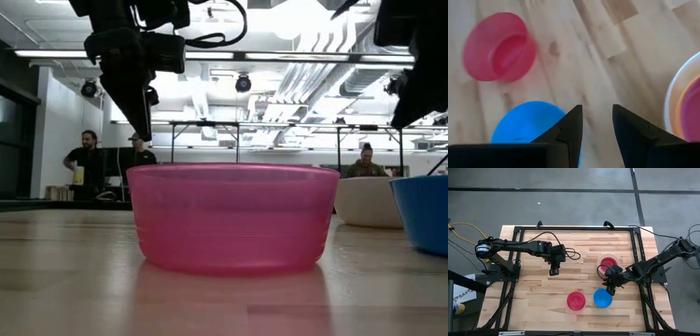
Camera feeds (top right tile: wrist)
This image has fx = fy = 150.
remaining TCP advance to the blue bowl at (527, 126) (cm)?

Around 9 centimetres.

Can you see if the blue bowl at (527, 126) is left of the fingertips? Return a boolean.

True

